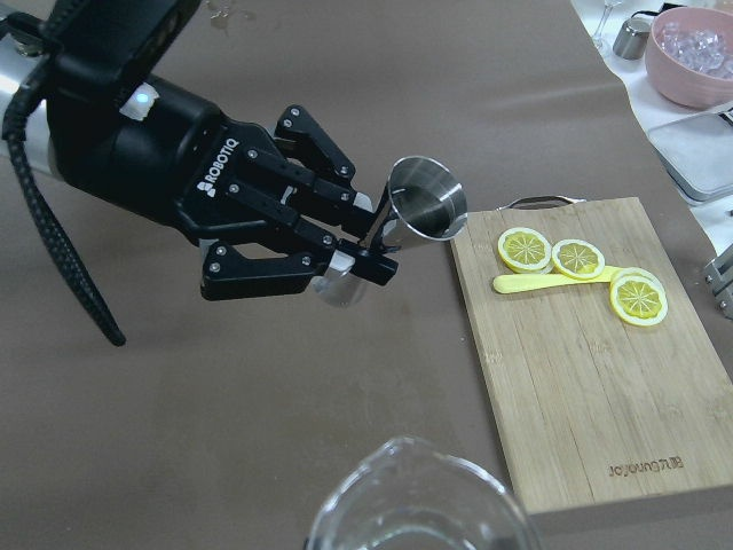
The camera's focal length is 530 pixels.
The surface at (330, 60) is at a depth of 804 millimetres.
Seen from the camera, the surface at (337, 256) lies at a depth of 319 millimetres.
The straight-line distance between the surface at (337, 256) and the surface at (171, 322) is 316 millimetres.
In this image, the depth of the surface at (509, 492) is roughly 467 millimetres.
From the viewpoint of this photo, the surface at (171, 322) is 563 millimetres away.
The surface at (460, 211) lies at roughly 289 millimetres from the camera.
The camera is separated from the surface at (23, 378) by 526 millimetres.
